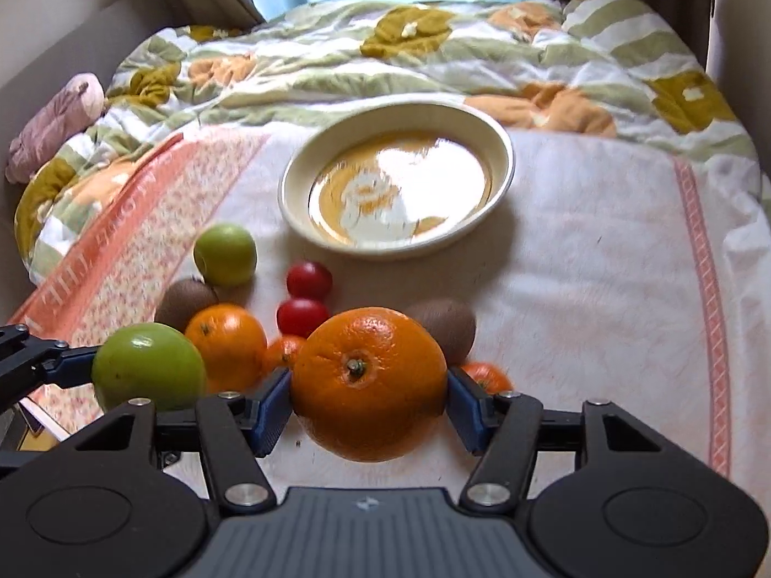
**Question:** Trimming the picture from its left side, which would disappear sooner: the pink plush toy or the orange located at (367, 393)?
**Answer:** the pink plush toy

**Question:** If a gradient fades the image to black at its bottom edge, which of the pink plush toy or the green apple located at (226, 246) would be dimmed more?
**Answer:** the green apple

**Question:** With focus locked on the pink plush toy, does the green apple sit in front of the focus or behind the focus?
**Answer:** in front of the focus

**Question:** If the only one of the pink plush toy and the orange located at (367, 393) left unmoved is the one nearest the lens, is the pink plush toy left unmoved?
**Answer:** no

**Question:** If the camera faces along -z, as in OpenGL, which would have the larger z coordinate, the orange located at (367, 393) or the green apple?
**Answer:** the orange

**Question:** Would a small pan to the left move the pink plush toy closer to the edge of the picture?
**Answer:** no

